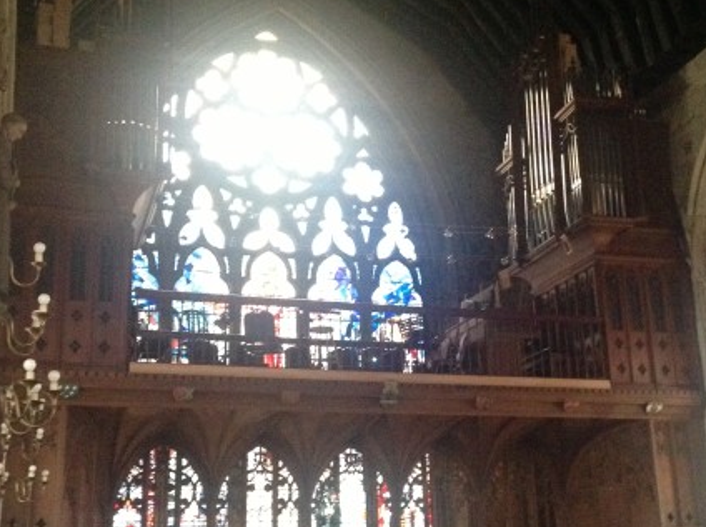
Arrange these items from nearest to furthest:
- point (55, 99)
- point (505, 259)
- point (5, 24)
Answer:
point (5, 24)
point (55, 99)
point (505, 259)

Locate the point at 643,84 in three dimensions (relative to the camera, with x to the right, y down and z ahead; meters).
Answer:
(3.88, -2.38, 14.28)

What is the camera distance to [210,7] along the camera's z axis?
17.3 metres

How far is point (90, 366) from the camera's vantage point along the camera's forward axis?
10.9 m

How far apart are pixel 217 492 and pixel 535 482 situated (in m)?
4.14

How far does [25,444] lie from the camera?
400 inches

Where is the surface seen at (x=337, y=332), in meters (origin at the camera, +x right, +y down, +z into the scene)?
(-0.23, 1.01, 15.56)

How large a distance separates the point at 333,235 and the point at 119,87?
515 cm

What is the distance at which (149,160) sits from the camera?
40.8 feet

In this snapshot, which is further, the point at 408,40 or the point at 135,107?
the point at 408,40

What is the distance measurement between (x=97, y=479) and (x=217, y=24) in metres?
8.09

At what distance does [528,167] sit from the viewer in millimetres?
14841

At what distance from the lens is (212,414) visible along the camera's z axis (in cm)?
1232

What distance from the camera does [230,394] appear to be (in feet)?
37.2

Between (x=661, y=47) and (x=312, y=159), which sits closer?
(x=661, y=47)

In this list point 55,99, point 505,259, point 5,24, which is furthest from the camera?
point 505,259

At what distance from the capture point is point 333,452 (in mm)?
13140

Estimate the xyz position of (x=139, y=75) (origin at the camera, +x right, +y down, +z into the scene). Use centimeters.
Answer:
(-259, -226, 1301)

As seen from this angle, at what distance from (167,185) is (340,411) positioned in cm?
573

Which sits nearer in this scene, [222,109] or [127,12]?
[127,12]

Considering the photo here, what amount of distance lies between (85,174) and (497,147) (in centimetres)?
775

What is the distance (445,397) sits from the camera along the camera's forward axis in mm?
12000

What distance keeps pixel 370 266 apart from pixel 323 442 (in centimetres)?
437
